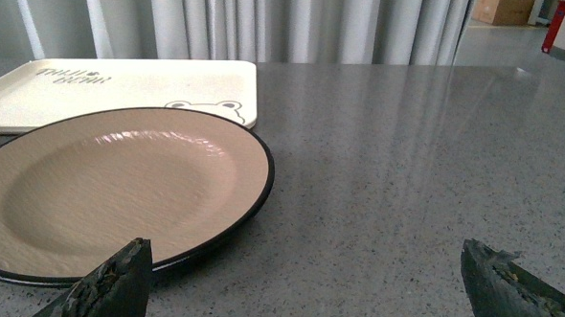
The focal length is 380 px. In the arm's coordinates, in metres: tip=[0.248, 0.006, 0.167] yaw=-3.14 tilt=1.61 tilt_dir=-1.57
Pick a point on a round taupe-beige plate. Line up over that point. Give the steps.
Round taupe-beige plate: pixel (58, 198)
Going straight down, the gripper lands: below the image
Offset right in the image ≈ -0.173 m
Offset up in the image ≈ 0.170 m
Image right, in the arm's axes = (cos(yaw), sin(yaw)) = (cos(-3.14), sin(-3.14)) = (-1.000, -0.002)
Image up, in the arm's axes = (-sin(yaw), cos(yaw)) = (0.002, -1.000)
Move = offset right * image right + offset up * image up = -0.173 * (-1.000, -0.002) + 0.170 * (0.002, -1.000) = (0.173, -0.170) m
Target = tip + move = (0.248, 0.006) + (0.173, -0.170) = (0.421, -0.164) m
Length of the move = sqrt(0.173^2 + (-0.170)^2) = 0.243 m
Lined up already (within 0.02 m)? 0.243 >= 0.02, so no
